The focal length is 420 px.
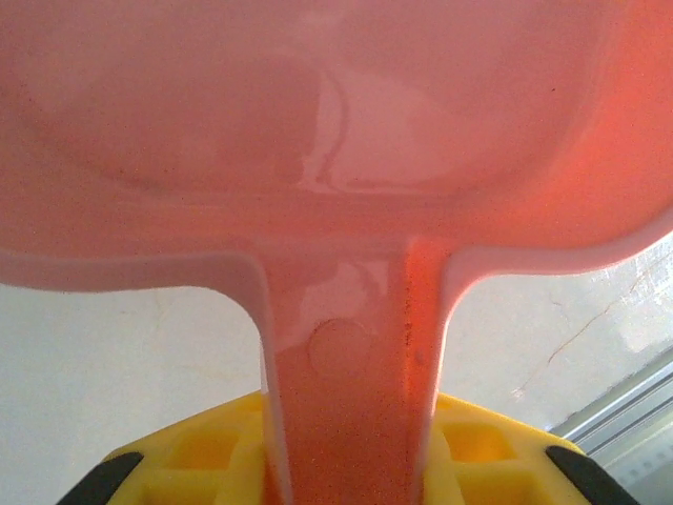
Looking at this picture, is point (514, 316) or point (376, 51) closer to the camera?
point (376, 51)

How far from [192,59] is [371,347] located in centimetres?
6.4

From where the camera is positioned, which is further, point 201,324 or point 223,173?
point 201,324

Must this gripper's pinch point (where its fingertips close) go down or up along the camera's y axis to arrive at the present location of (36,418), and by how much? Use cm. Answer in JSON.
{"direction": "down", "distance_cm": 2.2}

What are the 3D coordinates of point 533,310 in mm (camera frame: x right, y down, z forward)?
(84, 25, 177)

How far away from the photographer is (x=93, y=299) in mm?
122

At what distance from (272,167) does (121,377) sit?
0.102m

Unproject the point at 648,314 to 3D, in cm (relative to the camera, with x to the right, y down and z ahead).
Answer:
(15.3, 3.1, 20.1)

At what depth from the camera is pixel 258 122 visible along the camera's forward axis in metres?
0.084

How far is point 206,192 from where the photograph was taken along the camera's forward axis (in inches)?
3.19

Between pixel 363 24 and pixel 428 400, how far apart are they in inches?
2.79

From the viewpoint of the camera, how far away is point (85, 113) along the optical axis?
0.079 m

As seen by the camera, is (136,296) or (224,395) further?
(224,395)

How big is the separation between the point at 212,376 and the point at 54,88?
0.106m

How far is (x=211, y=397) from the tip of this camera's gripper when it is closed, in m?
0.082

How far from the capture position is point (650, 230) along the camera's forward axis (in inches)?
2.49

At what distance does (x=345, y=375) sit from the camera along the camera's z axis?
61 millimetres

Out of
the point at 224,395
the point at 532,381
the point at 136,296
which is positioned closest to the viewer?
the point at 136,296

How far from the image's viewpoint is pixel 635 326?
20.5cm

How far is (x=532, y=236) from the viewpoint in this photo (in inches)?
2.62

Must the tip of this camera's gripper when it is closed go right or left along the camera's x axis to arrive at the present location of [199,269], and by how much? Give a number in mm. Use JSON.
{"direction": "left", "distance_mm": 20}

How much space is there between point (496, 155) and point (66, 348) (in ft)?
0.445

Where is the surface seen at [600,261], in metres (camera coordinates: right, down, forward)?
(0.040, 0.001, 0.062)

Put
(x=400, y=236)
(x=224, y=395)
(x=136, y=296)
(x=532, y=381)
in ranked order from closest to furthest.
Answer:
1. (x=400, y=236)
2. (x=136, y=296)
3. (x=224, y=395)
4. (x=532, y=381)

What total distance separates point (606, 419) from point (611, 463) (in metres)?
0.067

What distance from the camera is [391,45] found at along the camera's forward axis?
0.084 meters

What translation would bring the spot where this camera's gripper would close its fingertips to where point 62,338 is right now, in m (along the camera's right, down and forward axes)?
(-0.086, -0.008, 0.032)
